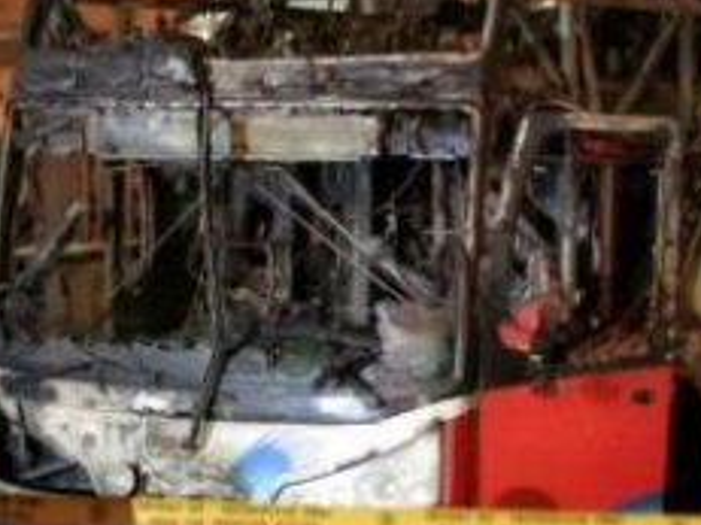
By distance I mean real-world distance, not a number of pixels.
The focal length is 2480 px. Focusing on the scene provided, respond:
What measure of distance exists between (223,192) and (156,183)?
1038 mm

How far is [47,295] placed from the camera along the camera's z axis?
36.5 feet

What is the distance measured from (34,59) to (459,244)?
90.0 inches

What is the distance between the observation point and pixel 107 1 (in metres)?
11.8

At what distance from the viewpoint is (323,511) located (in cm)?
816

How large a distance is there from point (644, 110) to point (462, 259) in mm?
1628

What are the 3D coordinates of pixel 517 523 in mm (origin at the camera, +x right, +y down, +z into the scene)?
(533, 834, 7914)

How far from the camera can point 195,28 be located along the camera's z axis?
37.8 ft

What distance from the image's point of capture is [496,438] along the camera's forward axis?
385 inches

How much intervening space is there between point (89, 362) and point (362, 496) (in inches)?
58.1

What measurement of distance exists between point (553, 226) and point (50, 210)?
2411 millimetres

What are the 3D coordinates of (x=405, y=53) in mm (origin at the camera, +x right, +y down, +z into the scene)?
(218, -838, 9929)

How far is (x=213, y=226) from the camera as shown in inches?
407

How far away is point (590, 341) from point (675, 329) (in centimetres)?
54

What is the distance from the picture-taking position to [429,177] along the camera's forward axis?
10.8m

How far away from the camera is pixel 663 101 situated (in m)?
11.1

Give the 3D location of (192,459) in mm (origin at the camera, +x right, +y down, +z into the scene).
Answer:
(-642, 803, 10060)

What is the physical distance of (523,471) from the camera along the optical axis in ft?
32.3
